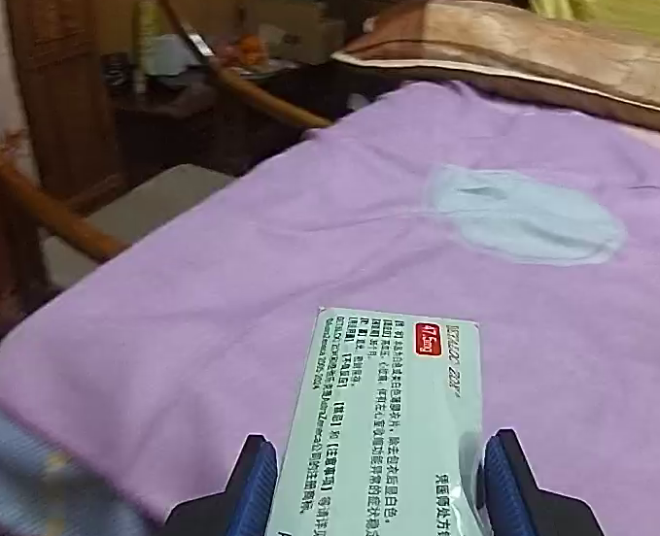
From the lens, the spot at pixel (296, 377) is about 25 cm away.
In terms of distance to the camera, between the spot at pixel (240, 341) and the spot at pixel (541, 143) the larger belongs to the spot at pixel (541, 143).
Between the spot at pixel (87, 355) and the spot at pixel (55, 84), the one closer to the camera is the spot at pixel (87, 355).
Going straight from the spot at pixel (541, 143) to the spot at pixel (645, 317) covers 31 cm.
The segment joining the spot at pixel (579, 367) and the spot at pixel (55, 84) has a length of 91 cm.
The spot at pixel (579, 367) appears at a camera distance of 28 cm.
